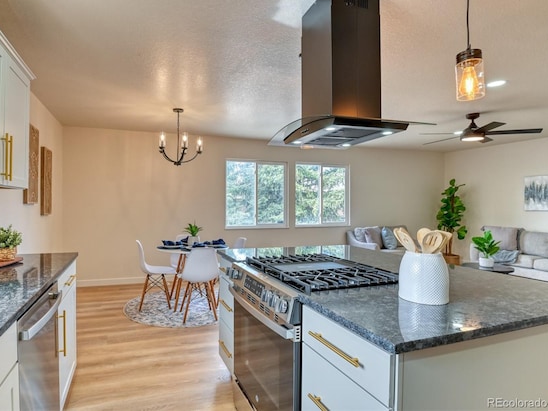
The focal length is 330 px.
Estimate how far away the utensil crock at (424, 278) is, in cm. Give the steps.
Edge pixels: (424, 252), (424, 304)
Real span ≈ 19.9 cm
Apparent span = 304 - 252 = 52 px
Depth = focal length * real span / apparent span = 330 * 19.9 / 52 = 126.3 cm
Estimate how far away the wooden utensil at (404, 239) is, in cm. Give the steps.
Edge pixels: (396, 227), (414, 252)
Real span ≈ 13.1 cm
Apparent span = sqrt((414 - 396)^2 + (252 - 227)^2) = 31 px
Depth = focal length * real span / apparent span = 330 * 13.1 / 31 = 139.5 cm
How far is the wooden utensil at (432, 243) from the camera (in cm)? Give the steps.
Edge pixels: (419, 241), (443, 241)
Real span ≈ 9.2 cm
Apparent span = 443 - 419 = 24 px
Depth = focal length * real span / apparent span = 330 * 9.2 / 24 = 126.5 cm
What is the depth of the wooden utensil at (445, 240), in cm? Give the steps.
Edge pixels: (441, 230), (443, 253)
Real span ≈ 9.0 cm
Apparent span = sqrt((443 - 441)^2 + (253 - 230)^2) = 23 px
Depth = focal length * real span / apparent span = 330 * 9.0 / 23 = 129.1 cm
